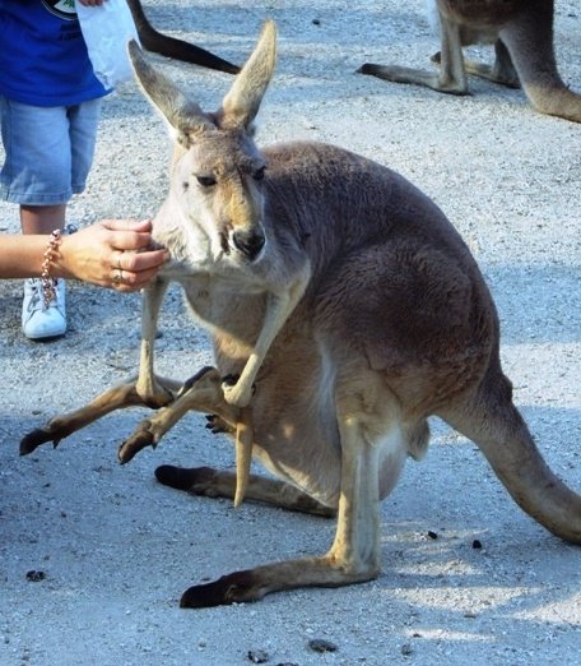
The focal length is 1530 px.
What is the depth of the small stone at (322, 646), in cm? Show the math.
Opposite edges: (307, 642), (337, 649)
True size ≈ 5.6 cm
Size in the image = √((337 − 307)² + (649 − 642)²) = 31 px
Distance = focal length × true size ÷ size in the image = 1530 × 5.6 ÷ 31 = 276.4 cm
